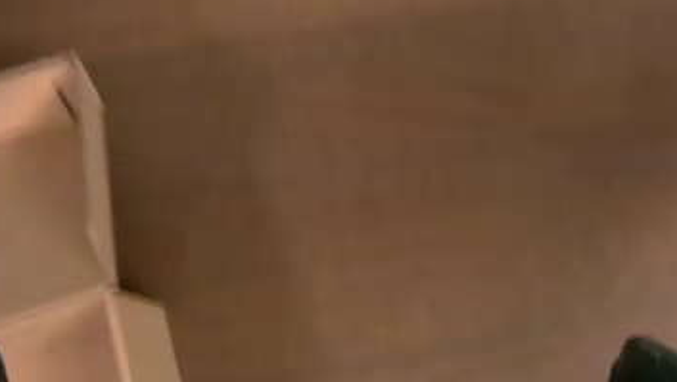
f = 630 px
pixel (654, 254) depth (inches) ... 16.0
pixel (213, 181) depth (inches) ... 16.3
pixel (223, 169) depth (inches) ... 16.4
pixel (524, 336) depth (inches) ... 15.5
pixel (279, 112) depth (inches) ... 16.8
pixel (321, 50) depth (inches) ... 17.3
